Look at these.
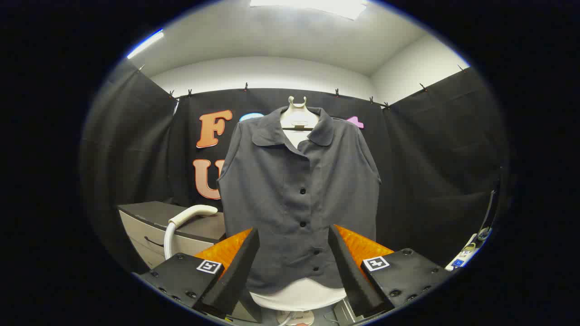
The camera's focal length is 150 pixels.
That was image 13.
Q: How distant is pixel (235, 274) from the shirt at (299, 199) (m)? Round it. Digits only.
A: 0.31
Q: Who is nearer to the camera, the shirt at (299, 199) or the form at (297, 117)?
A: shirt
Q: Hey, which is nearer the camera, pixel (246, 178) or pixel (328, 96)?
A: pixel (246, 178)
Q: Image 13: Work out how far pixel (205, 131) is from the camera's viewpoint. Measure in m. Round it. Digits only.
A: 0.96
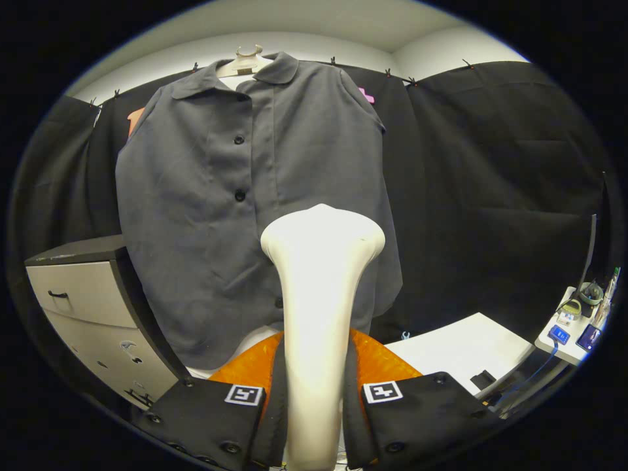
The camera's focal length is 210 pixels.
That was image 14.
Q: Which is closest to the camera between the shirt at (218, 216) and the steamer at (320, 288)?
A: steamer
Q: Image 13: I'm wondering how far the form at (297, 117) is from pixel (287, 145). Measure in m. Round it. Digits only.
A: 0.14
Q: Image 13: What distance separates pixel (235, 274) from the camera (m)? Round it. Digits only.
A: 0.06
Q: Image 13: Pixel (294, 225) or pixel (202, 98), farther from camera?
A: pixel (202, 98)
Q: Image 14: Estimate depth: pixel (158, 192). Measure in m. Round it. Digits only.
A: 0.25
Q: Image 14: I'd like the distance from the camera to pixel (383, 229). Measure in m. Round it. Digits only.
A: 0.32
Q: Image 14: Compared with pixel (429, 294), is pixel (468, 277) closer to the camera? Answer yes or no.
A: yes
